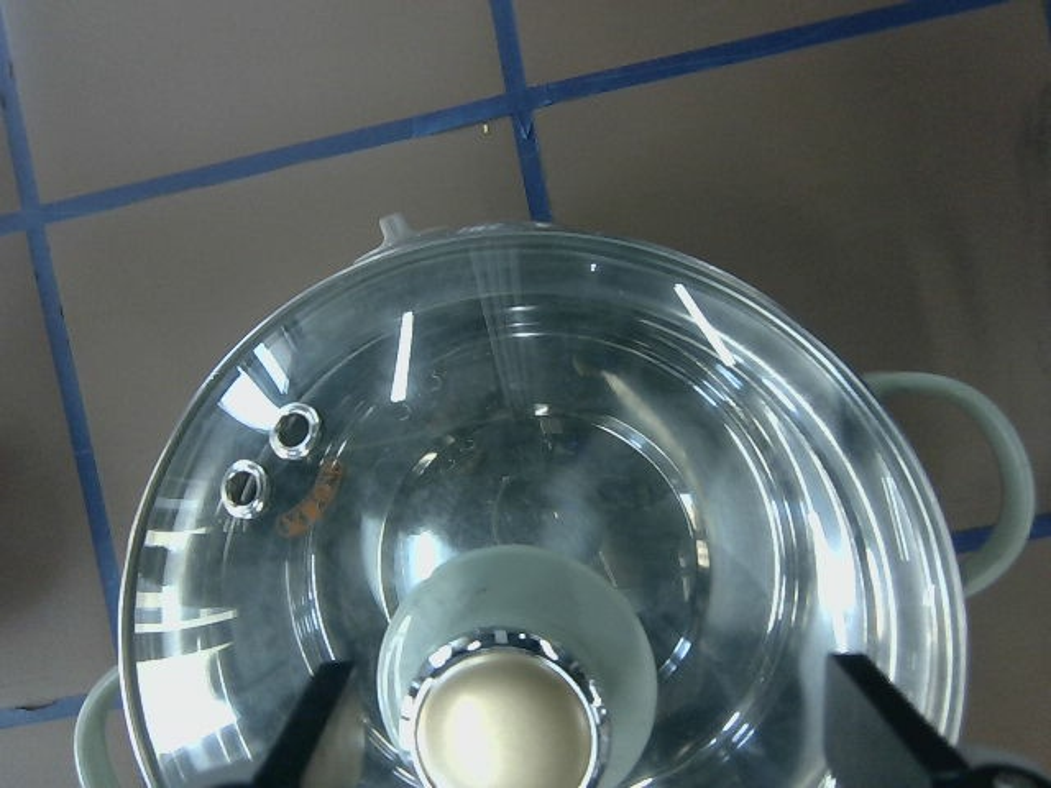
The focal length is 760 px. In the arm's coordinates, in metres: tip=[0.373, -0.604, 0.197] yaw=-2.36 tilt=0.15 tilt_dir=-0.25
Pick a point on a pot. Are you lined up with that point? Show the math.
Pot: pixel (534, 471)
Spot straight below the gripper: (586, 672)
Offset right in the picture ≈ -0.021 m
Offset up in the picture ≈ 0.034 m
Picture right, in the arm's axes = (cos(yaw), sin(yaw)) = (cos(-2.36), sin(-2.36)) = (-0.710, -0.704)
Picture up, in the arm's axes = (-sin(yaw), cos(yaw)) = (0.704, -0.710)
Move = offset right × picture right + offset up × picture up = -0.021 × (-0.710, -0.704) + 0.034 × (0.704, -0.710) = (0.039, -0.009) m
New position = tip + move = (0.373, -0.604) + (0.039, -0.009) = (0.412, -0.613) m
Distance to move = √(0.039² + (-0.009)²) = 0.040 m
Lined up (within 0.02 m)? 0.040 ≥ 0.02, so no
